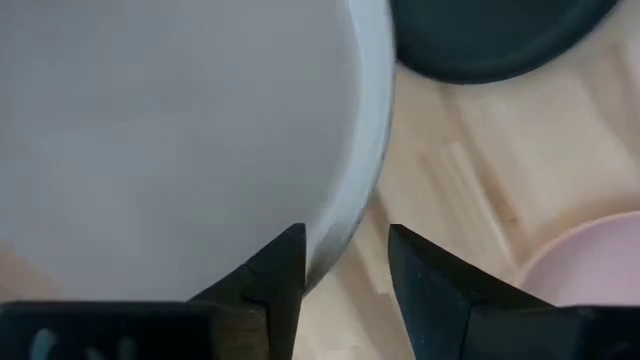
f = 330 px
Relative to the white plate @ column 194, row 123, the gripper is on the right.
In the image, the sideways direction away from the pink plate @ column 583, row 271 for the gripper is left.
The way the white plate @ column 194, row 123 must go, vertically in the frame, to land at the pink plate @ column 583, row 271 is down.
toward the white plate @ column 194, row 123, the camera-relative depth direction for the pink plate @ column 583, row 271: closer
